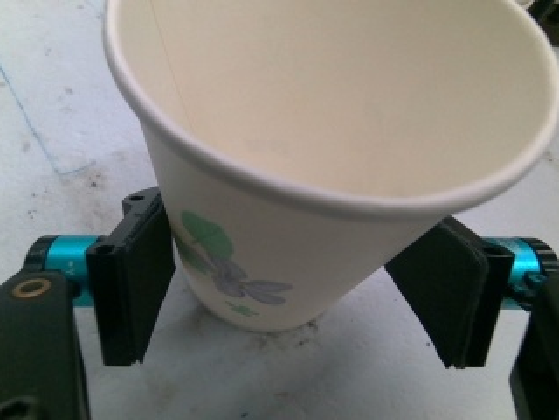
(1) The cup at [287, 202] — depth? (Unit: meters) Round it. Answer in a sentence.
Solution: Measured from the camera, the cup at [287, 202] is 0.04 m away.
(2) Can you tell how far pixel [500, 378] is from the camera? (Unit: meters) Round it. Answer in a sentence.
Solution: In this image, the depth of pixel [500, 378] is roughly 0.12 m.
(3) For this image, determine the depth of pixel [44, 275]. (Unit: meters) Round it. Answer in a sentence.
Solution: The z-distance from the camera to pixel [44, 275] is 0.06 m.
